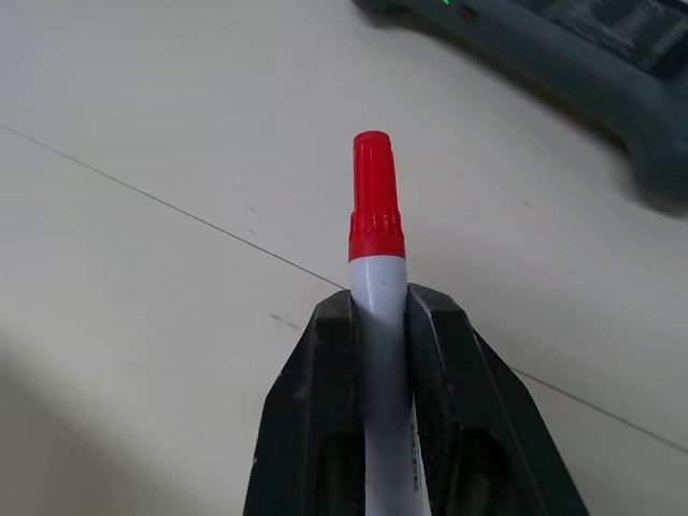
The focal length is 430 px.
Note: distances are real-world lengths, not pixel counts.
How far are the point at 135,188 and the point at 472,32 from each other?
0.609 ft

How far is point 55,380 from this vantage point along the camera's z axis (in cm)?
16.8

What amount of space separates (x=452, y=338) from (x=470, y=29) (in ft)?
0.63

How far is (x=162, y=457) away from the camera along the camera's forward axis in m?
0.15

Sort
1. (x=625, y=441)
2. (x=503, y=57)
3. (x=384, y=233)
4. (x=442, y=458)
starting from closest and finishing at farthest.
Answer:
(x=442, y=458) < (x=384, y=233) < (x=625, y=441) < (x=503, y=57)

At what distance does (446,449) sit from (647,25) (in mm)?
218

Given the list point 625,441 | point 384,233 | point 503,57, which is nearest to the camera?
point 384,233

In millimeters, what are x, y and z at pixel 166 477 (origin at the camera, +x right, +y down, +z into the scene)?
(-61, 77, 148)

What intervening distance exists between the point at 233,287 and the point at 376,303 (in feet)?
0.38

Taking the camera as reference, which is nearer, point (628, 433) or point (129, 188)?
point (628, 433)

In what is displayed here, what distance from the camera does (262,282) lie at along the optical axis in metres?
0.19

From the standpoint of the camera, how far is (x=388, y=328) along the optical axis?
0.281 feet

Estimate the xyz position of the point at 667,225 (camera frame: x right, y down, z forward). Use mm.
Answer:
(154, -16, 195)

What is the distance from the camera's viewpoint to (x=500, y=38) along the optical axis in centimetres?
20.1

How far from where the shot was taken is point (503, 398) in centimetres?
6.3

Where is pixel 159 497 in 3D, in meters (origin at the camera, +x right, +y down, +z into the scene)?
(-0.062, 0.083, 0.145)

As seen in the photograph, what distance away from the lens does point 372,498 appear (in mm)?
82

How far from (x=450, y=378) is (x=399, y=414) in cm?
2.3

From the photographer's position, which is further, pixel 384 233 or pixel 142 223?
pixel 142 223

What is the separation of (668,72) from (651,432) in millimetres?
153

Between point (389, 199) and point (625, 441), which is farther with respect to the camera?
point (625, 441)

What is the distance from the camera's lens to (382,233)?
92 mm

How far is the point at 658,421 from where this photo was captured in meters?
0.16
